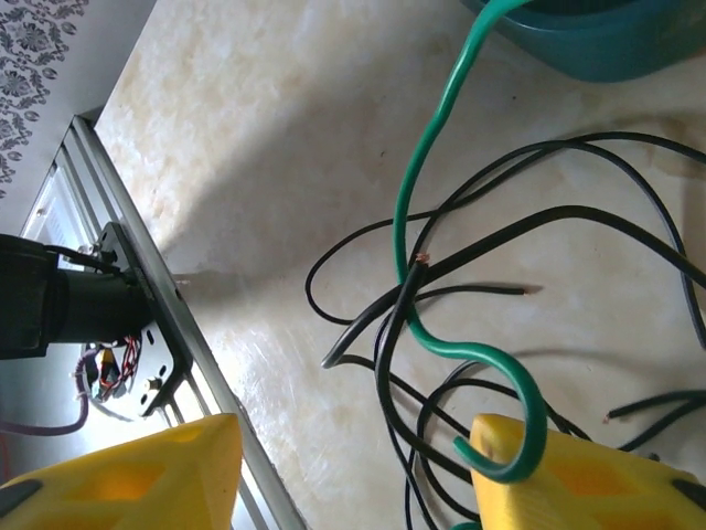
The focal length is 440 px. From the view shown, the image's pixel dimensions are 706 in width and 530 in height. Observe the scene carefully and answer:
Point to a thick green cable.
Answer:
(415, 167)

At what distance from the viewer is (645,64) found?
17.1cm

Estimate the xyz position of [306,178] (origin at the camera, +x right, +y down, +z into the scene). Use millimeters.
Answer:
(-32, -62, 297)

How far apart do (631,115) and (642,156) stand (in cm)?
2.0

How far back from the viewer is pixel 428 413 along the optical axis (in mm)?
223

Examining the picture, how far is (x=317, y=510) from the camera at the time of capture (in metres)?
0.256

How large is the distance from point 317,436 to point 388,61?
236 mm

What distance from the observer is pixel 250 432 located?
303 millimetres

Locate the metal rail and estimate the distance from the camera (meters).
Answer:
[168,289], 0.376 meters

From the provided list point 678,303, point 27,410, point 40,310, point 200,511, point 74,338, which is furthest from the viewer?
point 27,410

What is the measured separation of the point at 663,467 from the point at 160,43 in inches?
20.72

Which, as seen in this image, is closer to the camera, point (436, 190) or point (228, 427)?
point (228, 427)

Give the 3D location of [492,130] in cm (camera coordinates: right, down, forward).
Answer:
(7.2, -7.2, 22.4)

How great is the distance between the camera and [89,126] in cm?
55.5

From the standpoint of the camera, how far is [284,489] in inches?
10.91

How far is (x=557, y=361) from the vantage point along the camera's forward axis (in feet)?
0.629

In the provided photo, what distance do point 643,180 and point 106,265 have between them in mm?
388

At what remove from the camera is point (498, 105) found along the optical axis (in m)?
0.224

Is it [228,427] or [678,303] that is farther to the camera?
[678,303]
